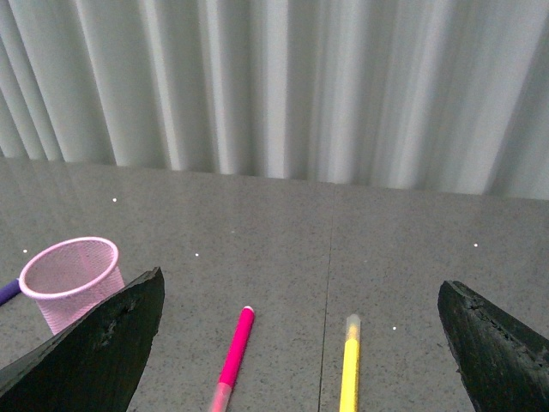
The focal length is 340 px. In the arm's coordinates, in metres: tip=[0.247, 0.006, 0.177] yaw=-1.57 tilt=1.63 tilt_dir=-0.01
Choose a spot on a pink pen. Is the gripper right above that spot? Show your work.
Pink pen: pixel (227, 378)
Where the gripper would land: below the picture
Error right in the picture ~ -0.059 m
Error up in the picture ~ 0.139 m
Picture right, in the arm's axes = (cos(yaw), sin(yaw)) = (cos(-1.57), sin(-1.57)) = (0.001, -1.000)
Picture up, in the arm's axes = (-sin(yaw), cos(yaw)) = (1.000, 0.001)
Move = error right * picture right + error up * picture up = -0.059 * (0.001, -1.000) + 0.139 * (1.000, 0.001) = (0.139, 0.059) m
Goal = tip + move = (0.247, 0.006) + (0.139, 0.059) = (0.386, 0.065) m
Distance to move = sqrt(0.139**2 + 0.059**2) = 0.151 m
Lined up (within 0.02 m)? 0.151 >= 0.02, so no
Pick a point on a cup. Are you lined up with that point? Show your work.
Cup: pixel (75, 274)
Where the gripper would land: below the picture
Error right in the picture ~ -0.235 m
Error up in the picture ~ 0.227 m
Picture right, in the arm's axes = (cos(yaw), sin(yaw)) = (cos(-1.57), sin(-1.57)) = (0.001, -1.000)
Picture up, in the arm's axes = (-sin(yaw), cos(yaw)) = (1.000, 0.001)
Move = error right * picture right + error up * picture up = -0.235 * (0.001, -1.000) + 0.227 * (1.000, 0.001) = (0.227, 0.235) m
Goal = tip + move = (0.247, 0.006) + (0.227, 0.235) = (0.474, 0.241) m
Distance to move = sqrt(0.227**2 + 0.235**2) = 0.327 m
Lined up (within 0.02 m)? 0.327 >= 0.02, so no
